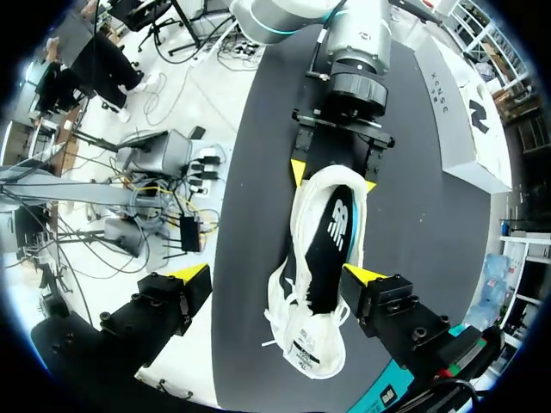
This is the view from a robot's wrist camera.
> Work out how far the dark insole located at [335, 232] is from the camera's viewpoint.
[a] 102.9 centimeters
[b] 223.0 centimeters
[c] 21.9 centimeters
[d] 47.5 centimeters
c
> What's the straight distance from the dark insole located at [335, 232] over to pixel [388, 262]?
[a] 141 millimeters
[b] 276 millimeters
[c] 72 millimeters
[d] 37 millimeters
a
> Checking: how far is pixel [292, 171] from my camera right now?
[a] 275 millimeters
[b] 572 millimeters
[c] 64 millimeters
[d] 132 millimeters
a
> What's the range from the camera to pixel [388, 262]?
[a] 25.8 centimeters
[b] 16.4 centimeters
a
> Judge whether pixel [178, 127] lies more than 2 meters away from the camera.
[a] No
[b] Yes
a
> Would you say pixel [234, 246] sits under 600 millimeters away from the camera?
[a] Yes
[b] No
a
